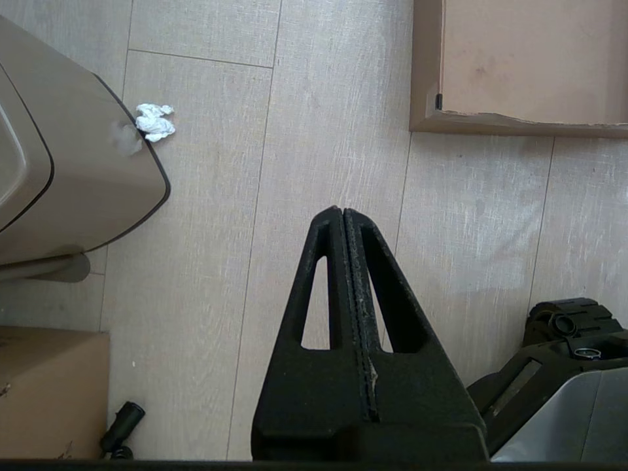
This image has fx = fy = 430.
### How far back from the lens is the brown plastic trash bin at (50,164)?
11.9 in.

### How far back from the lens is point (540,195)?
24.6 in.

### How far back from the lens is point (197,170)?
24.0 in.

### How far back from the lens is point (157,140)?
23.3 in.

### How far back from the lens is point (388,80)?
24.2 in.

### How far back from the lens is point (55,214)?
14.5 in.

